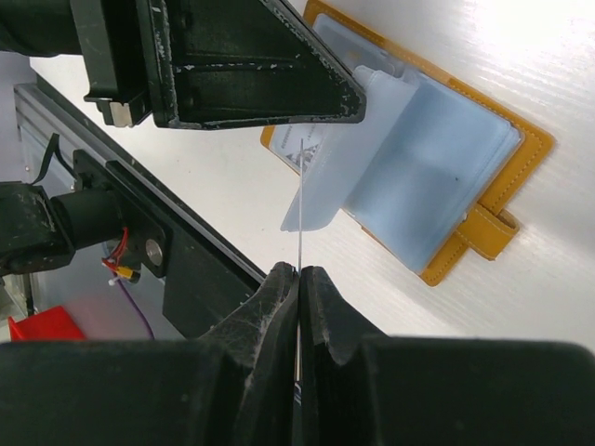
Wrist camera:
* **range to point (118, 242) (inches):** 19
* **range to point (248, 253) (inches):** 14
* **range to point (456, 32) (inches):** 8
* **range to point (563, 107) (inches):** 7
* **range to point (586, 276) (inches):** 7
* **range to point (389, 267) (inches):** 10
